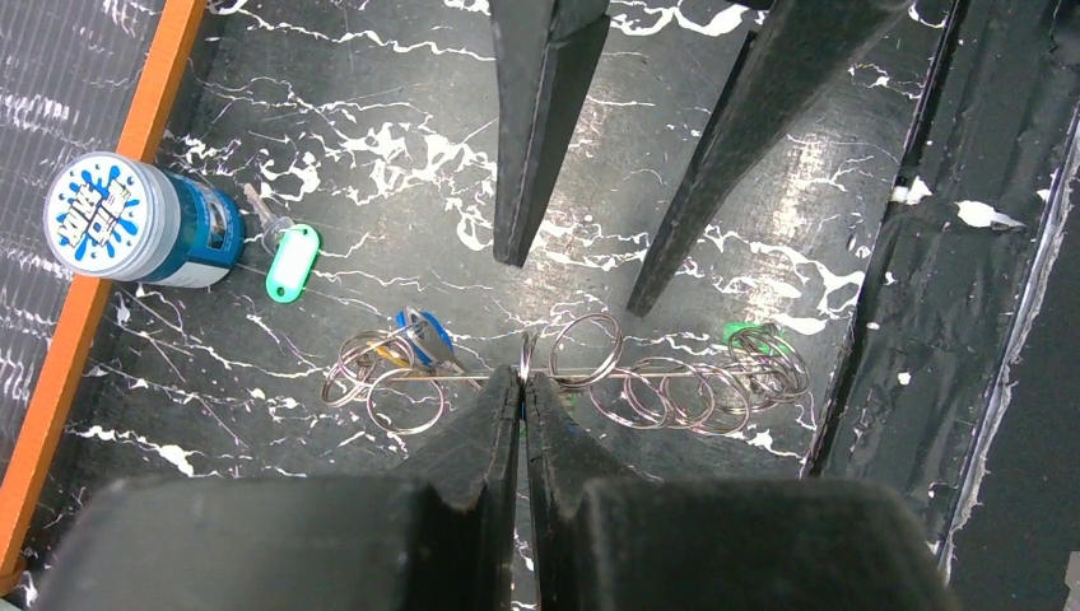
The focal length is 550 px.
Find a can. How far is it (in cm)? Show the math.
Location: (144, 225)
Endpoints: (133, 280), (155, 167)
Apparent size = sqrt((155 - 133)^2 + (280 - 167)^2) = 115 px
Real size: about 6.0 cm
Distance from the camera = focal length * real size / apparent size = 550 * 6.0 / 115 = 28.7 cm
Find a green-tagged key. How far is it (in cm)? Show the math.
Location: (298, 247)
Endpoints: (279, 302), (305, 226)
Apparent size = sqrt((305 - 279)^2 + (302 - 226)^2) = 80 px
Real size: about 4.9 cm
Distance from the camera = focal length * real size / apparent size = 550 * 4.9 / 80 = 33.7 cm
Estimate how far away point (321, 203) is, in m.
0.33
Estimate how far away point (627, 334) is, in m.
0.30
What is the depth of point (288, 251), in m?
0.33
